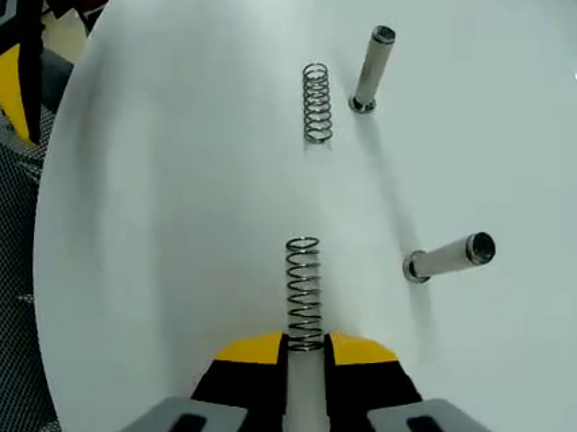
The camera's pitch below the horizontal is 74°.
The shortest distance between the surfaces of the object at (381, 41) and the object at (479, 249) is 3 in.
